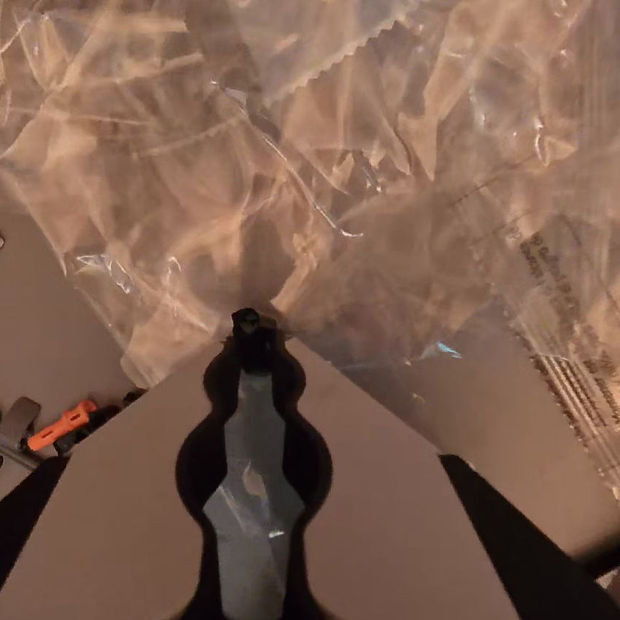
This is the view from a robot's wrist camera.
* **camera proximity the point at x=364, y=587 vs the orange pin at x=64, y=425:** the point at x=364, y=587
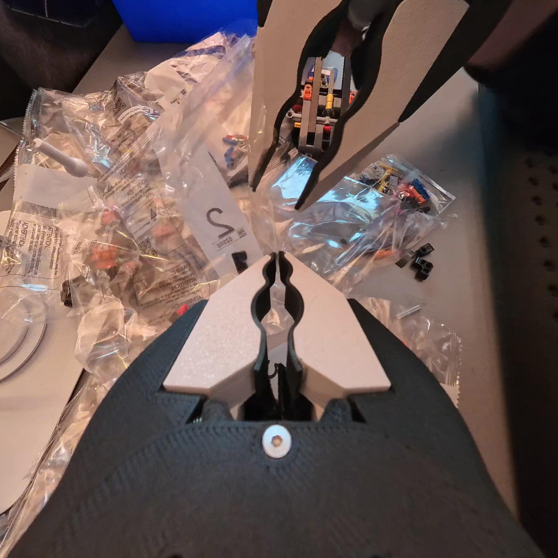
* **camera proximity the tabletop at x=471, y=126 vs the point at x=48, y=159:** the point at x=48, y=159
